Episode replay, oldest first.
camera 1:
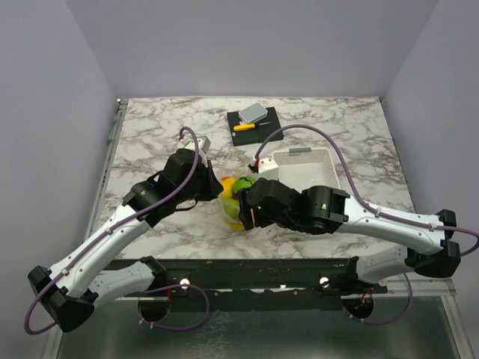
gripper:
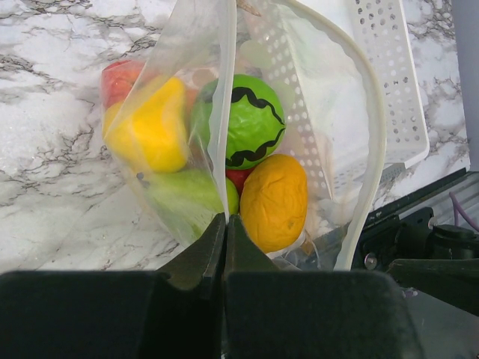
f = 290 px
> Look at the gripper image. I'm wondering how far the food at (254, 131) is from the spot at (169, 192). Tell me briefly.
The distance from the spot at (169, 192) to the food at (254, 131) is 8.1cm.
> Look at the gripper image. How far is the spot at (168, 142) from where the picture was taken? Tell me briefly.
Measured from the camera, the spot at (168, 142) is 23.1cm away.
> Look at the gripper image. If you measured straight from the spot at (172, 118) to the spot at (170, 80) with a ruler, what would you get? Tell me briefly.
A string stretched from the spot at (172, 118) to the spot at (170, 80) would measure 3.6cm.
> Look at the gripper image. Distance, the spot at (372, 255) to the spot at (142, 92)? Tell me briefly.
Straight-line distance, the spot at (372, 255) to the spot at (142, 92): 45.0cm.
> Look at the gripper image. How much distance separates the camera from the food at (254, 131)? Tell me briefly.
The food at (254, 131) appears at a camera distance of 22.7cm.
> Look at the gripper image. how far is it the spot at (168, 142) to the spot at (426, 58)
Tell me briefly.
As the crow flies, the spot at (168, 142) to the spot at (426, 58) is 57.2cm.
